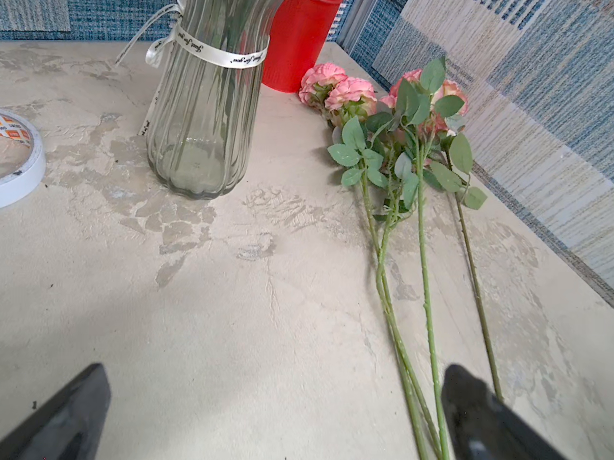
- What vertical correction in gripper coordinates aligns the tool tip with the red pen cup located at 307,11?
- Up: 3.8 inches
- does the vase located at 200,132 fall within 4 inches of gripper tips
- Nope
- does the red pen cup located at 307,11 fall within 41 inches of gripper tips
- Yep
